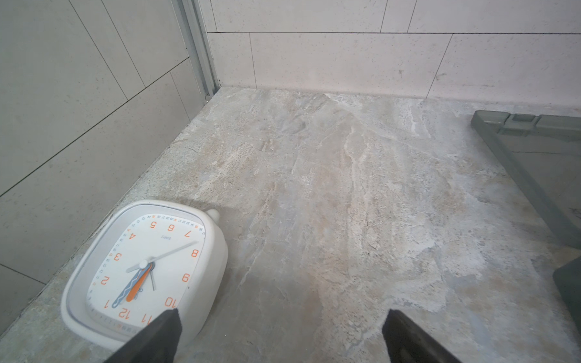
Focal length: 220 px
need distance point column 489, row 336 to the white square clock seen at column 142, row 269 23.9 cm
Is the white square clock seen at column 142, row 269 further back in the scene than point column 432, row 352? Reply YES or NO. YES
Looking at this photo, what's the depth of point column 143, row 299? 13.4 cm
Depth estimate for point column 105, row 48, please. 25.9 cm
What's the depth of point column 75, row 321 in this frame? 12.2 cm
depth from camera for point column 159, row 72 33.6 cm
